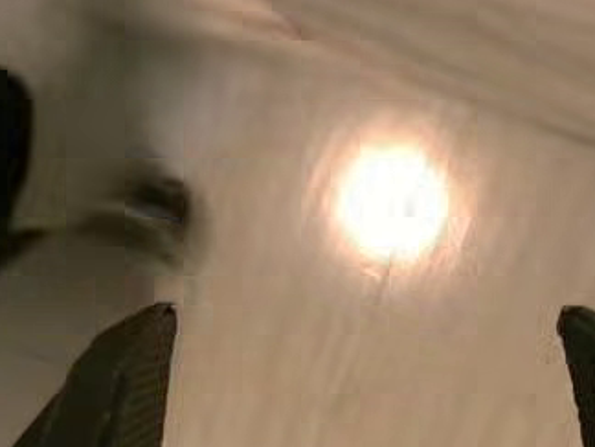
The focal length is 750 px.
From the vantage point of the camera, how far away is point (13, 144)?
0.569m

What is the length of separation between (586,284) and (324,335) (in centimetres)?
21.8

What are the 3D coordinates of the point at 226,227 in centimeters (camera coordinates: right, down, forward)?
(-5.6, 0.3, 59.3)

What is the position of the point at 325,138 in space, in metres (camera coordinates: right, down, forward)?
(0.022, -0.066, 0.583)

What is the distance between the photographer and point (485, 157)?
1.904 feet

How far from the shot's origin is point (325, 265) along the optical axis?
0.607 metres

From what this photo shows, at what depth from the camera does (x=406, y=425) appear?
636 mm

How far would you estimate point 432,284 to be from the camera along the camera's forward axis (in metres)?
0.611

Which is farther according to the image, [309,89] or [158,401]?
[309,89]

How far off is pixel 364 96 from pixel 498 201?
137mm

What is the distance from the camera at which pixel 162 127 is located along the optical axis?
580mm

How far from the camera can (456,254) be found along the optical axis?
605mm

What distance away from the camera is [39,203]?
0.581 metres

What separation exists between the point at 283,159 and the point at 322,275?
0.100m

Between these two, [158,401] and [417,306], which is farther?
[417,306]

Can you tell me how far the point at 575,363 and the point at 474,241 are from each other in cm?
50.8

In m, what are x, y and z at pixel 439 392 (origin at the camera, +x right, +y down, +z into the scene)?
(0.121, 0.144, 0.630)

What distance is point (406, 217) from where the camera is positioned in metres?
0.603

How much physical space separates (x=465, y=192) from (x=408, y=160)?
0.052 meters

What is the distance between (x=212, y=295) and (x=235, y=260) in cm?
3.6
